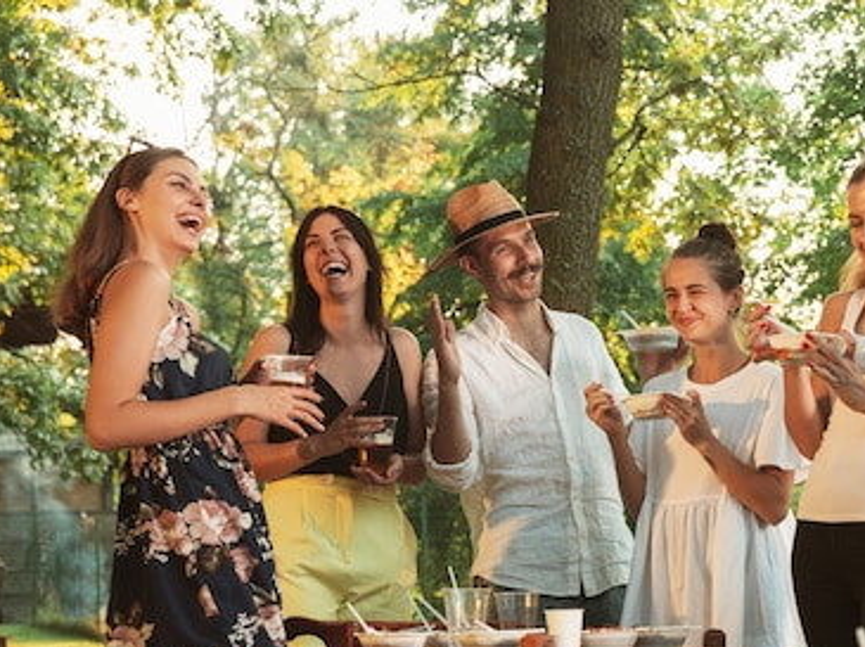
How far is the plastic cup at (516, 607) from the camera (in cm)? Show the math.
Edge pixels: (491, 609), (540, 610)
Physical span ≈ 11.3 cm
Apparent span = √((540 - 491)² + (610 - 609)²) = 49 px
Focal length ≈ 2020 px
Depth = focal length · physical span / apparent span = 2020 · 11.3 / 49 = 465.8 cm
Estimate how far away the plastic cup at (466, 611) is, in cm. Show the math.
Edge pixels: (443, 609), (490, 609)
Physical span ≈ 11.1 cm
Apparent span = 490 - 443 = 47 px
Depth = focal length · physical span / apparent span = 2020 · 11.1 / 47 = 477.1 cm
